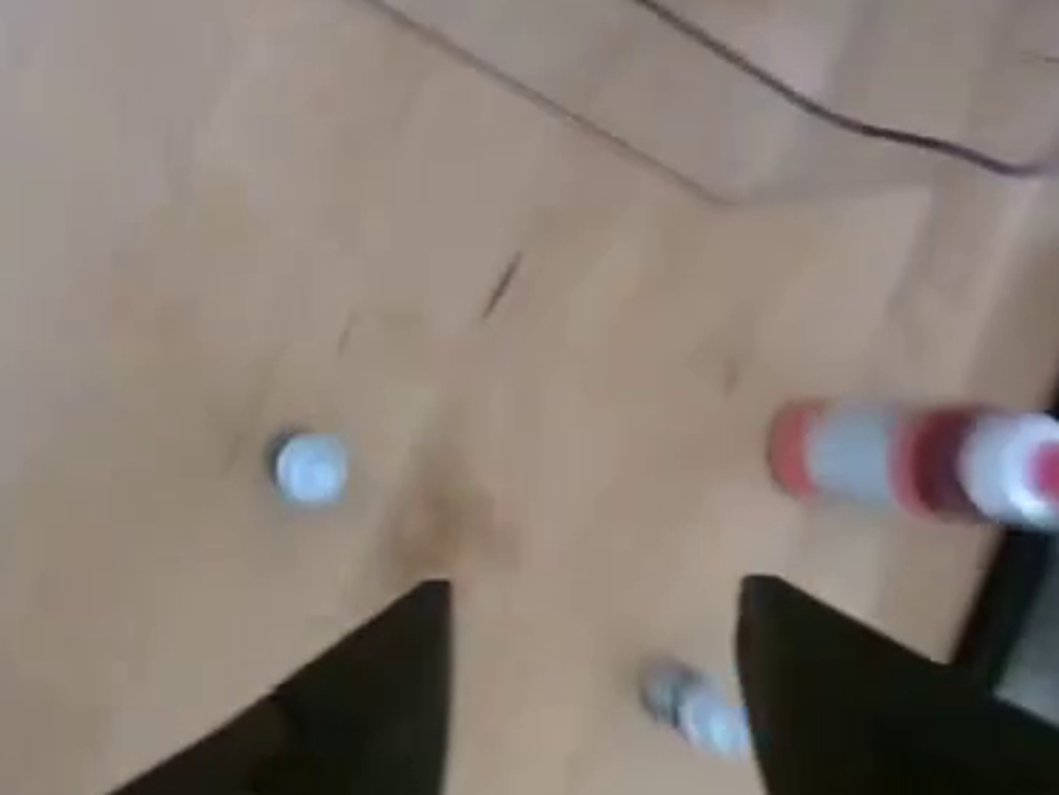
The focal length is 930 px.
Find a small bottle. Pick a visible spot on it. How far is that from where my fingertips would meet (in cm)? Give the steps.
Where the fingertips would meet: at (568, 617), depth ≈ 11.0 cm
Small bottle: at (935, 460), depth ≈ 24.6 cm
Ahead = object depth - fingertip depth = 24.6 - 11.0 = 13.6 cm
Right of the fingertips ≈ 11.1 cm
Down from the fingertips ≈ -1.8 cm
Total distance = √(ahead² + right² + down²) = √(13.6² + 11.1² + (-1.8)²) = 17.6 cm
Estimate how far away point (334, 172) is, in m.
0.268
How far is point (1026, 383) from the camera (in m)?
0.384
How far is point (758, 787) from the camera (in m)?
0.343
